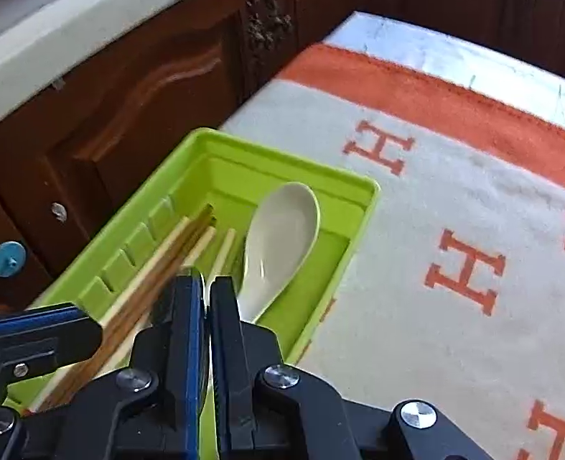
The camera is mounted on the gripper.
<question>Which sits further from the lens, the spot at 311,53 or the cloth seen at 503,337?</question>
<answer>Between the cloth seen at 503,337 and the spot at 311,53, the one lying at greater depth is the spot at 311,53.</answer>
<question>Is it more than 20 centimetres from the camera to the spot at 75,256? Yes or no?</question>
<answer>Yes</answer>
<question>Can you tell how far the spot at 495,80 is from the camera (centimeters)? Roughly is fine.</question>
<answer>The spot at 495,80 appears at a camera distance of 36 centimetres.</answer>
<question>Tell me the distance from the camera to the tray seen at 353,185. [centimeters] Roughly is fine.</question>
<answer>In camera coordinates, the tray seen at 353,185 has a depth of 22 centimetres.</answer>
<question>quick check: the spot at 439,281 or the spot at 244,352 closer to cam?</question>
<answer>Between the spot at 439,281 and the spot at 244,352, the one closer to the camera is the spot at 244,352.</answer>
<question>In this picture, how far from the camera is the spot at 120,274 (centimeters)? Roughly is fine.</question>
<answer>The depth of the spot at 120,274 is 21 centimetres.</answer>
